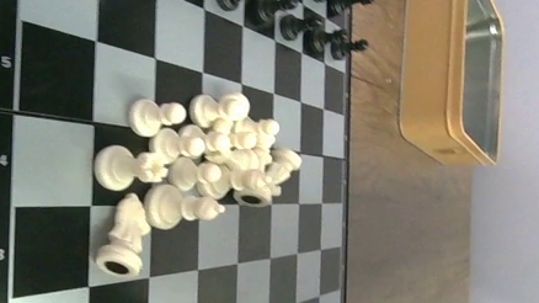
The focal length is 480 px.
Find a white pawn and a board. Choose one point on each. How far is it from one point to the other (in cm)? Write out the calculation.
White pawn: at (147, 117), depth ≈ 19.9 cm
Board: at (76, 33), depth ≈ 18.4 cm
Difference in the image plane ≈ 3.9 cm
Depth difference = 19.9 − 18.4 = 1.5 cm
Distance = √(difference in the image plane² + depth difference²) = √(3.9² + 1.5²) = 4.2 cm
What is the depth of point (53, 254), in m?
0.18
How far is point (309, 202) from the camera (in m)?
0.32
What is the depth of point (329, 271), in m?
0.34
